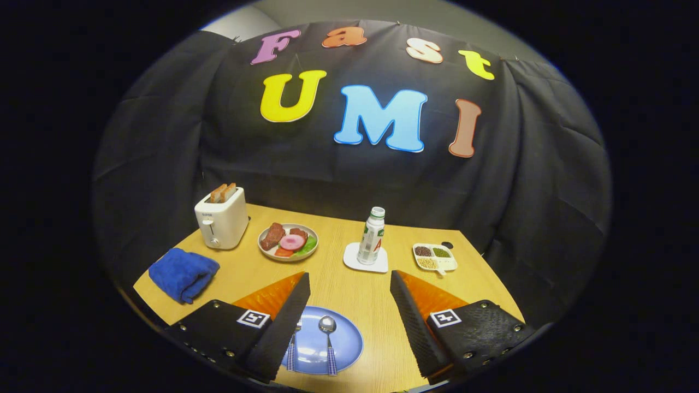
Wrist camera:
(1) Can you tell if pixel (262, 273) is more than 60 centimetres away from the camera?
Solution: No.
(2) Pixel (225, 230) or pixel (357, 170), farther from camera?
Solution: pixel (357, 170)
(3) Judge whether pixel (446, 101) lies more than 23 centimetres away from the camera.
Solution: Yes.
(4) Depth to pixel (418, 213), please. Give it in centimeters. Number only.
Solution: 71.0
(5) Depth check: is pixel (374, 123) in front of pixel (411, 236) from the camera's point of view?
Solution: Yes.
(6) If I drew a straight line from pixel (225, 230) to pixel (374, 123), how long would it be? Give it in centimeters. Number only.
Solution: 62.7
